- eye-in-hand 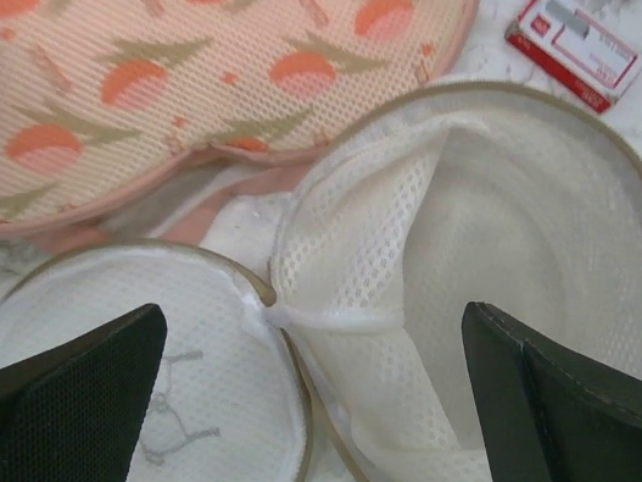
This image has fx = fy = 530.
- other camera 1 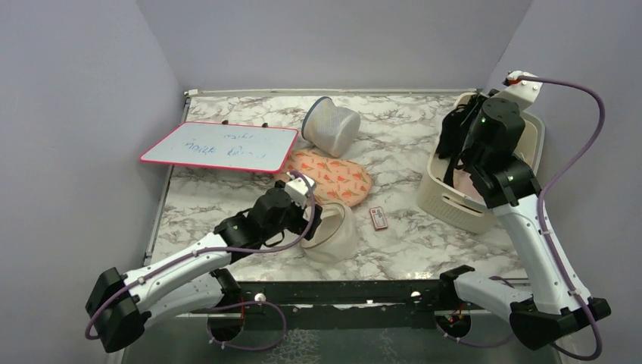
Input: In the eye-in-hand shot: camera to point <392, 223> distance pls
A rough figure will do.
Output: roughly 20 cm
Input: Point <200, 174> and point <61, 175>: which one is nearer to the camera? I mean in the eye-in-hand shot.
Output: point <61, 175>
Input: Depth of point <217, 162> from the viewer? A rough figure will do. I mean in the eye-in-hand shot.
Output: roughly 26 cm
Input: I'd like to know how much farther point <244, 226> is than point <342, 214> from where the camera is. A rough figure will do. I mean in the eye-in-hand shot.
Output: roughly 7 cm
